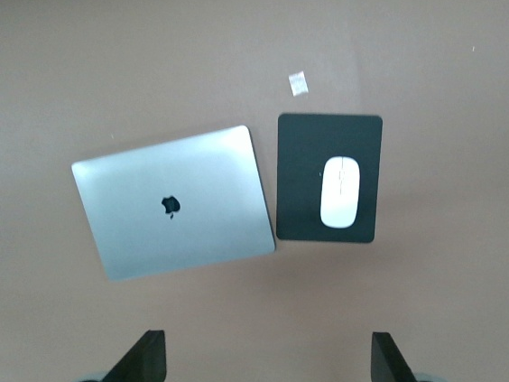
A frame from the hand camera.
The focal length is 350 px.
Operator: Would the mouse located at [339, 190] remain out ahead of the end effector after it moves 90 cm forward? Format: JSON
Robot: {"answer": false}
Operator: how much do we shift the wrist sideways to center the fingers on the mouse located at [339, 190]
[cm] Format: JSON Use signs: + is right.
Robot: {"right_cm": 8.7}
